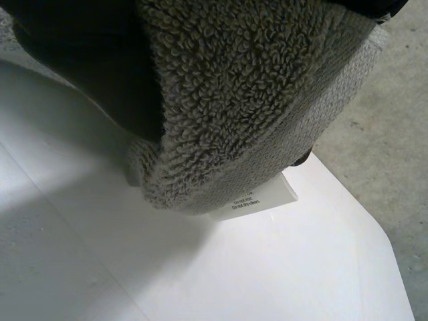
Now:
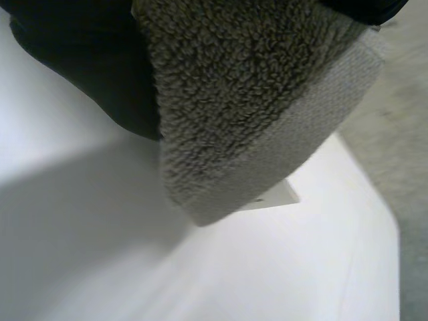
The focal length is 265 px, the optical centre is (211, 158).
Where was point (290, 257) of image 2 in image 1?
[297, 304]
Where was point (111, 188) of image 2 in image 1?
[39, 259]
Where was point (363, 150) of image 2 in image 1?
[339, 164]
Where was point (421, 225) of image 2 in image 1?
[409, 232]
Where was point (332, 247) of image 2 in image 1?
[337, 277]
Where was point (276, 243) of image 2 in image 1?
[278, 289]
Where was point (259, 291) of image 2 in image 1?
out of view
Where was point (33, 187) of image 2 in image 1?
out of view
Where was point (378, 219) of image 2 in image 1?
[369, 233]
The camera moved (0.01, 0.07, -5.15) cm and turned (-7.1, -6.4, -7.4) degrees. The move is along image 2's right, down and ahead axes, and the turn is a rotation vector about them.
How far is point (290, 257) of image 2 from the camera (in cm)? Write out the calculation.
Same point in image 1: (297, 304)
Lens distortion: small
Without the rotation = (297, 304) rotated by (7.1, 6.4, 7.4) degrees = (307, 280)
Disparity in y = 280 - 257 = 23 px
Pixels from centre = 280 - 158 = 122 px
Depth = (focal length * move down - pixels from centre * move ahead) / disparity = (265 * 0.07 - 122 * (-5.15)) / 23 = (18.55 - (-628.3)) / 23 = 646.85 / 23 = 28.1 cm
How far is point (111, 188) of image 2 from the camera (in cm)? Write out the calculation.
Same point in image 1: (39, 259)
Lens distortion: small
Without the rotation = (39, 259) rotated by (7.1, 6.4, 7.4) degrees = (75, 199)
Disparity in x = 75 - 111 = -36 px
Pixels from centre = 75 - 211 = -136 px
Depth = (focal length * move right - pixels from centre * move ahead) / disparity = (265 * 0.01 - (-136) * (-5.15)) / (-36) = (2.65 - 700.4) / (-36) = -697.75 / (-36) = 19.4 cm
